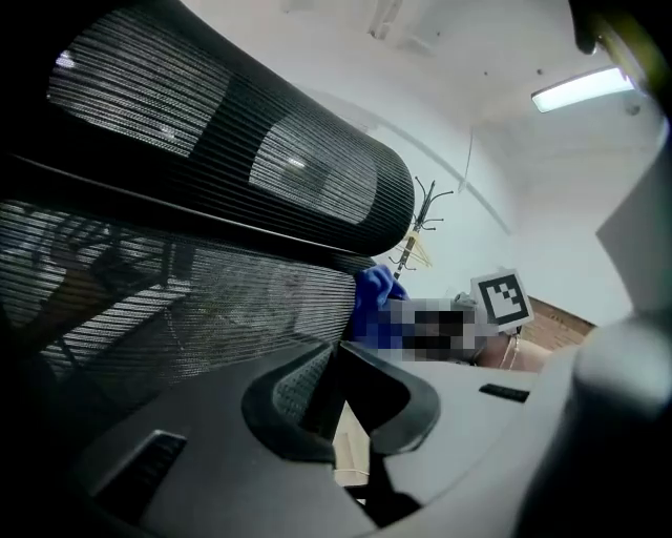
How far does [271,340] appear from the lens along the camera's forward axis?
0.492 ft

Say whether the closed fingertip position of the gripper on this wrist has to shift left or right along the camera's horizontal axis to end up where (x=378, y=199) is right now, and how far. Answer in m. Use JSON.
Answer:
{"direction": "right", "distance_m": 0.038}

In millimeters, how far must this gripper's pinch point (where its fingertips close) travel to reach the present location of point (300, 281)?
79

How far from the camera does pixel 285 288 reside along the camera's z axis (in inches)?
5.99

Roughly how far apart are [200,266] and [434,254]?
1.708 m

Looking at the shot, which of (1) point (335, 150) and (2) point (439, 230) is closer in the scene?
(1) point (335, 150)

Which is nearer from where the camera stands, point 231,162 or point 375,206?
point 231,162

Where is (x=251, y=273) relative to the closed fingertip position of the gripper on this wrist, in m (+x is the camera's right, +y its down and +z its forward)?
(-0.078, -0.047, 0.015)

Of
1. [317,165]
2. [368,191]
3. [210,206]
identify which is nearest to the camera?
[210,206]

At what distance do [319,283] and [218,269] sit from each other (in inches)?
4.16

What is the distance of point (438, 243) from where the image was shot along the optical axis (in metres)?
1.401

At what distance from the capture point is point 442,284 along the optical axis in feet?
4.903

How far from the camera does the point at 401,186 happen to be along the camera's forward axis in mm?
158

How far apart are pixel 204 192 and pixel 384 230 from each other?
0.164 metres

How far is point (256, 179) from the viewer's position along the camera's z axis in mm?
97

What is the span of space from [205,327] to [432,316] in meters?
0.237

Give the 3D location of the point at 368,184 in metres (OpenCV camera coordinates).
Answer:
(0.034, -0.084, 0.150)

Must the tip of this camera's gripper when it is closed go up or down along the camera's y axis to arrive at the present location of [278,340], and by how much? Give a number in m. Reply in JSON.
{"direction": "down", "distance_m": 0.027}

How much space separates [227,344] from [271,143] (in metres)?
0.170

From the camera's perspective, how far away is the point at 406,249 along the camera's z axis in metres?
1.137

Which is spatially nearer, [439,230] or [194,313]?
[194,313]

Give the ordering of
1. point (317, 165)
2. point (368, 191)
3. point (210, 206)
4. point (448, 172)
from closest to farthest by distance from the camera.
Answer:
point (210, 206) < point (317, 165) < point (368, 191) < point (448, 172)

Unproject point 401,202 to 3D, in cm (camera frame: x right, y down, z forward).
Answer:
(7.5, -7.1, 16.2)

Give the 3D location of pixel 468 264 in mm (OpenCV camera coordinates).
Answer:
(1542, -19, 1506)

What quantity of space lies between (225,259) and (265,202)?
5.3cm

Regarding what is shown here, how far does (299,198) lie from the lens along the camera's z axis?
121 millimetres

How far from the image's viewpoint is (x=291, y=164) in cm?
11.1
